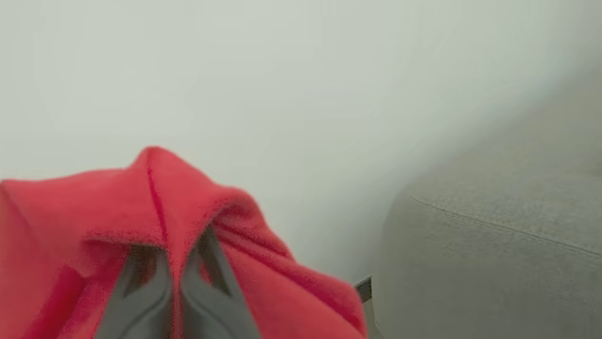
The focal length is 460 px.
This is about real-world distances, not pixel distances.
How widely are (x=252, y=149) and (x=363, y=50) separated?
25.9 cm

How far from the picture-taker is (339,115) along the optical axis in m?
0.822

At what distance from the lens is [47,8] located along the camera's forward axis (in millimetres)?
501

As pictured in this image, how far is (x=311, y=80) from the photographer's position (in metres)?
0.770

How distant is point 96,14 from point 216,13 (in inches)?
6.71

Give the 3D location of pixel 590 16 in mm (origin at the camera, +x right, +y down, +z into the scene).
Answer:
(656, -351, 1244)

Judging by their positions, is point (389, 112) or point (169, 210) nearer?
point (169, 210)

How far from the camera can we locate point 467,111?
3.396 ft

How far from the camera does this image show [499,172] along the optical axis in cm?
61.0

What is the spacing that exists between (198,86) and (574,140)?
1.555 ft

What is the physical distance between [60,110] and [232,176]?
266 mm

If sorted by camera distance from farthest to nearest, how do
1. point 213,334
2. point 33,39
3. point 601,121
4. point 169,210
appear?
point 601,121
point 33,39
point 169,210
point 213,334

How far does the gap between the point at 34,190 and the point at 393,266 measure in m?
0.607

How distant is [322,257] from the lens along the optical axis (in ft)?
2.851

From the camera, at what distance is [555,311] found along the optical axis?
0.502m

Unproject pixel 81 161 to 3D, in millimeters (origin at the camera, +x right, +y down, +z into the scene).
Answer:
(-283, -12, 557)

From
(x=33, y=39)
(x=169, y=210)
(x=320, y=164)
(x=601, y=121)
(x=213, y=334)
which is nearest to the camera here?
(x=213, y=334)

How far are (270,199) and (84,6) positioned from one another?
404 mm

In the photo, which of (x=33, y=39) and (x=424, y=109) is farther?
(x=424, y=109)

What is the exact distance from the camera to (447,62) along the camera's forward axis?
0.958m

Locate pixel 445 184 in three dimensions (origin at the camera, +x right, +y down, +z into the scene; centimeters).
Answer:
(17.4, 2.0, 62.7)

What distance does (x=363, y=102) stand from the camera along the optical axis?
2.793 ft
